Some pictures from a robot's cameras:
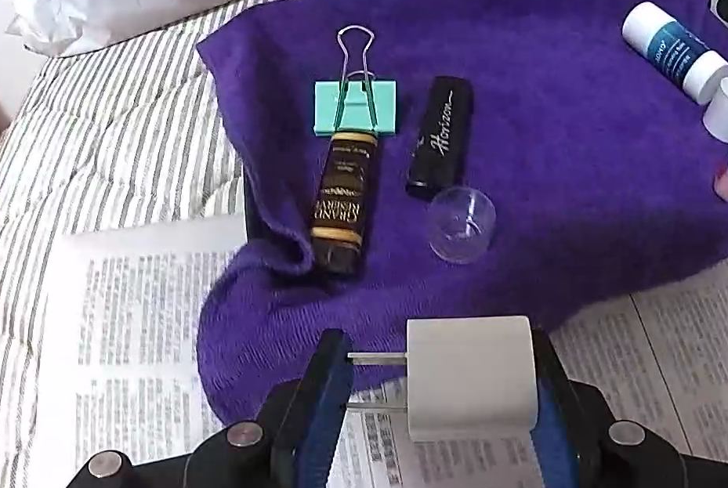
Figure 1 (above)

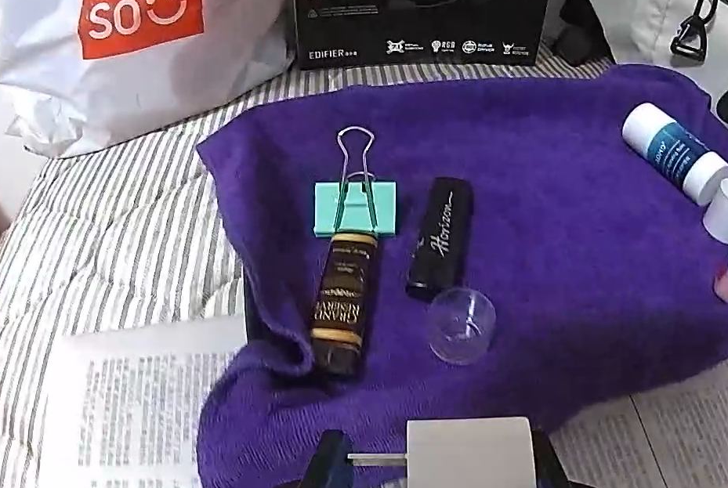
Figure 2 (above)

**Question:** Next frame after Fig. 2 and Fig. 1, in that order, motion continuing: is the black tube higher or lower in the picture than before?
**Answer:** Higher.

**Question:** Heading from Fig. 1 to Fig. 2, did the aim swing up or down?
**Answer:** Up.

